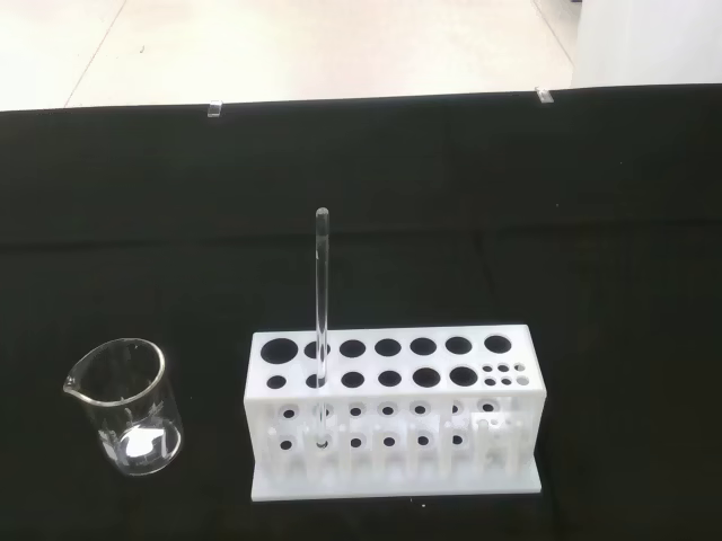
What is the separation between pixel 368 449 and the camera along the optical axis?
552 mm

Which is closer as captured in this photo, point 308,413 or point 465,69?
point 308,413

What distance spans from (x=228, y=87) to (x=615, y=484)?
2.37m

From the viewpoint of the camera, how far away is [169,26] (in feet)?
10.14

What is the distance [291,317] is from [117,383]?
19.3 centimetres

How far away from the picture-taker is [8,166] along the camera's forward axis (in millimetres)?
935

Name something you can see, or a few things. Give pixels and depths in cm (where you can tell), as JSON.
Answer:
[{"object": "glass rod", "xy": [322, 327]}, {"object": "empty beaker", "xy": [128, 409]}, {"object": "white test tube rack", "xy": [389, 423], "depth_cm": 53.9}]

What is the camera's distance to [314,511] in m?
0.54

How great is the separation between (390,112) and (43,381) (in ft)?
2.03

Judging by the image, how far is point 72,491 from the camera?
560mm

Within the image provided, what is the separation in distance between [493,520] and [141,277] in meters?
0.45

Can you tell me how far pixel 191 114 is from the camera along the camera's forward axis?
3.401 ft

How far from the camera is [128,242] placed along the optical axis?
80.5cm

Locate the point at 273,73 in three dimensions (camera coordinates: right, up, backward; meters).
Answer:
(-0.357, 0.780, -2.721)

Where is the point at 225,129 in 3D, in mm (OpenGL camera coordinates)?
(-202, 207, -1003)

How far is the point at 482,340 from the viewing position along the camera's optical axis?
556 mm

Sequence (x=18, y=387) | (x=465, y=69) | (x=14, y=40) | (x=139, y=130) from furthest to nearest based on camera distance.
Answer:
(x=14, y=40)
(x=465, y=69)
(x=139, y=130)
(x=18, y=387)

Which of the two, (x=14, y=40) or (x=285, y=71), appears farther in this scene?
(x=14, y=40)
